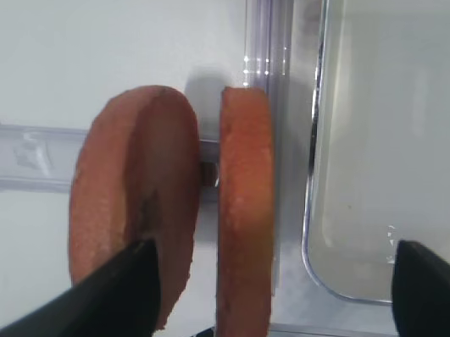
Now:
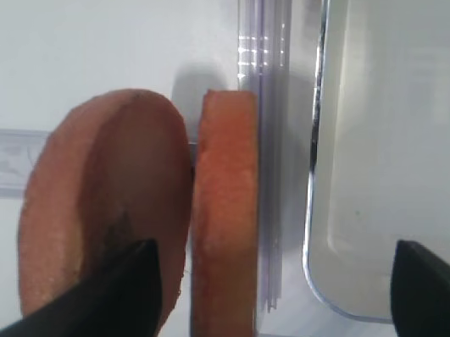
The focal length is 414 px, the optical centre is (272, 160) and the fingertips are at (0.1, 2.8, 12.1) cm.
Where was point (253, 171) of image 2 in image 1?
[271, 150]
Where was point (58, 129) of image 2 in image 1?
[100, 114]
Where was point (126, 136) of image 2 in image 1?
[156, 124]
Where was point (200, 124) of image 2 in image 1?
[222, 113]
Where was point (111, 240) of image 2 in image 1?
[145, 212]
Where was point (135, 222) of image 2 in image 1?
[162, 200]
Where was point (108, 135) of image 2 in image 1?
[143, 121]
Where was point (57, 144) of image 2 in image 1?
[102, 125]
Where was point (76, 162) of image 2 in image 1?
[122, 139]
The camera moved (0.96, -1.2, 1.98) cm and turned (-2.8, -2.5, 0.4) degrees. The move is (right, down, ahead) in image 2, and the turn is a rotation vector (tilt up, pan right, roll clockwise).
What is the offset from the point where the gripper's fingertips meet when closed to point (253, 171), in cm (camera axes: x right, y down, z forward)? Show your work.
In image 1: (271, 150)
Lens distortion: small
Corrected for the turn = (271, 150) rotated by (2.8, 2.5, -0.4) degrees = (289, 130)
Parallax in y = 130 − 171 = -41 px
Pixels from centre = 130 − 160 = -30 px
Depth = (focal length × move down − pixels from centre × move ahead) ÷ parallax = (414 × (-1.2) − (-30) × 1.98) ÷ (-41) = (-496.8 − (-59.4)) ÷ (-41) = -437.4 ÷ (-41) = 10.7 cm
Right of the camera = (x − centre x) × depth ÷ focal length = (253 − 272) × 10.7 ÷ 414 = -0.5 cm
Down from the camera = (y − centre y) × depth ÷ focal length = (171 − 160) × 10.7 ÷ 414 = 0.3 cm
Offset = (right, down, depth) − fingertips = (-0.5, 0.3, 10.7) − (0.1, 2.8, 12.1) = (-0.6, -2.5, -1.4) cm
Between the fingers? no
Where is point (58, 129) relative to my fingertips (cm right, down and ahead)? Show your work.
In image 1: (100, 114)
Lens distortion: small
Corrected for the turn = (100, 114) rotated by (2.8, 2.5, -0.4) degrees = (119, 95)
Parallax in x = 119 − 58 = 61 px
Pixels from centre = 119 − 272 = -153 px
Depth = (focal length × move right − pixels from centre × move ahead) ÷ parallax = (414 × 0.96 − (-153) × 1.98) ÷ 61 = (397.44 − (-302.94)) ÷ 61 = 700.38 ÷ 61 = 11.5 cm
Right of the camera = (x − centre x) × depth ÷ focal length = (58 − 272) × 11.5 ÷ 414 = -5.9 cm
Down from the camera = (y − centre y) × depth ÷ focal length = (129 − 160) × 11.5 ÷ 414 = -0.9 cm
Offset = (right, down, depth) − fingertips = (-5.9, -0.9, 11.5) − (0.1, 2.8, 12.1) = (-6.0, -3.7, -0.6) cm
Between the fingers? no
